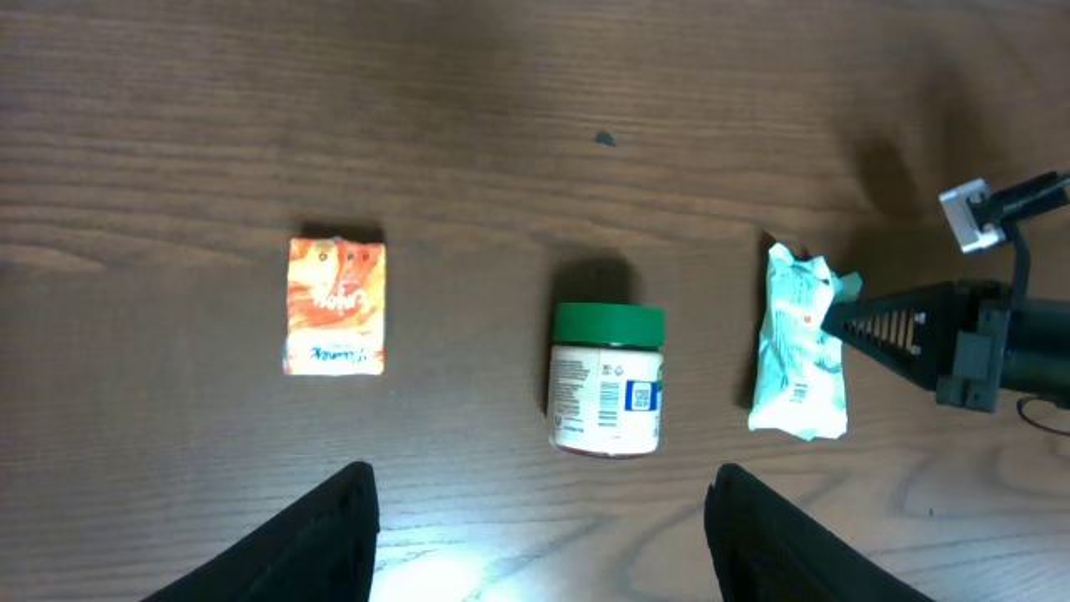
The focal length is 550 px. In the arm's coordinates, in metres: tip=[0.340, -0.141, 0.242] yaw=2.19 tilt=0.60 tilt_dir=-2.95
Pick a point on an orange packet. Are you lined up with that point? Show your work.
Orange packet: at (336, 275)
Going straight down, the gripper lands at: (426, 387)
Error right in the image ≈ -0.052 m
Error up in the image ≈ 0.064 m
Image right, in the arm's axes = (cos(yaw), sin(yaw)) = (cos(2.19), sin(2.19)) = (-0.580, 0.814)
Image up, in the arm's axes = (-sin(yaw), cos(yaw)) = (-0.814, -0.580)
Move = error right · image right + error up · image up = -0.052 · (-0.580, 0.814) + 0.064 · (-0.814, -0.580) = (-0.022, -0.079) m
Goal = tip + move = (0.340, -0.141) + (-0.022, -0.079) = (0.318, -0.220) m
Distance to move = √((-0.022)² + (-0.079)²) = 0.082 m
Lined up (within 0.02 m)? 0.082 ≥ 0.02, so no
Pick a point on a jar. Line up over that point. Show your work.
Jar: at (604, 408)
Going straight down, the gripper lands at: (426, 387)
Error right in the image ≈ 0.090 m
Error up in the image ≈ -0.008 m
Image right, in the arm's axes = (cos(yaw), sin(yaw)) = (cos(2.19), sin(2.19)) = (-0.580, 0.814)
Image up, in the arm's axes = (-sin(yaw), cos(yaw)) = (-0.814, -0.580)
Move = error right · image right + error up · image up = 0.090 · (-0.580, 0.814) + (-0.008) · (-0.814, -0.580) = (-0.046, 0.078) m
Goal = tip + move = (0.340, -0.141) + (-0.046, 0.078) = (0.294, -0.063) m
Distance to move = √((-0.046)² + 0.078²) = 0.091 m
Already lined up (within 0.02 m)? 0.091 ≥ 0.02, so no
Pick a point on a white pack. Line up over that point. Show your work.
White pack: at (799, 398)
Going straight down, the gripper lands at: (426, 387)
Error right in the image ≈ 0.255 m
Error up in the image ≈ -0.010 m
Image right, in the arm's axes = (cos(yaw), sin(yaw)) = (cos(2.19), sin(2.19)) = (-0.580, 0.814)
Image up, in the arm's axes = (-sin(yaw), cos(yaw)) = (-0.814, -0.580)
Move = error right · image right + error up · image up = 0.255 · (-0.580, 0.814) + (-0.010) · (-0.814, -0.580) = (-0.140, 0.213) m
Goal = tip + move = (0.340, -0.141) + (-0.140, 0.213) = (0.200, 0.072) m
Distance to move = √((-0.140)² + 0.213²) = 0.255 m
Already lined up (within 0.02 m)? 0.255 ≥ 0.02, so no
